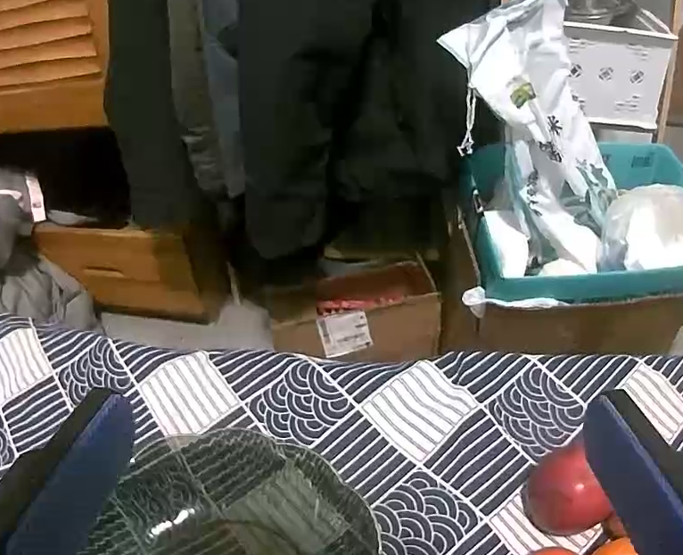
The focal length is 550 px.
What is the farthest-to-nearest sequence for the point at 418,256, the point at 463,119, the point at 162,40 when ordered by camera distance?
the point at 418,256, the point at 463,119, the point at 162,40

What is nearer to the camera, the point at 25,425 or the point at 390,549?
the point at 390,549

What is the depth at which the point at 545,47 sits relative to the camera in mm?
618

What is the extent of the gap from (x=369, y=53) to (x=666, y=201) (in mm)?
419

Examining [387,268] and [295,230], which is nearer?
[295,230]

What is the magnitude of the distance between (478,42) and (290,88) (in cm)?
20.8

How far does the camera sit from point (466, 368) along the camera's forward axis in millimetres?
466

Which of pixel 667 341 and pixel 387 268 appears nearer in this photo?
pixel 667 341

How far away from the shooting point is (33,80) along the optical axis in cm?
71.0

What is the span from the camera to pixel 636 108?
0.755 metres

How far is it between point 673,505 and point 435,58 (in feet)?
1.976

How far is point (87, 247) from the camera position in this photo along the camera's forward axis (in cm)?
93.1

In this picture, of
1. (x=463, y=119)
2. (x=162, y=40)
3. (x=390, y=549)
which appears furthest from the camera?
(x=463, y=119)

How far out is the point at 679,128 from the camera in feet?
5.081

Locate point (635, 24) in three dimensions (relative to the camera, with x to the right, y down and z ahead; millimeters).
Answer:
(490, -412, 744)

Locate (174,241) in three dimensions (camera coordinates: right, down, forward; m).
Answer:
(-0.279, -0.058, 0.885)

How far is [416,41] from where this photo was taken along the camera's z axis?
0.588m

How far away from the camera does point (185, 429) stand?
1.489 feet

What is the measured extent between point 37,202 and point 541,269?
2.900ft

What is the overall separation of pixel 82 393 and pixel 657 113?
0.903 meters

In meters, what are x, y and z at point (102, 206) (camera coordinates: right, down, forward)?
(-0.459, -0.129, 0.971)

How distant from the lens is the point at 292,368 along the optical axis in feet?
1.593

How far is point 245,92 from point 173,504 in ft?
1.387
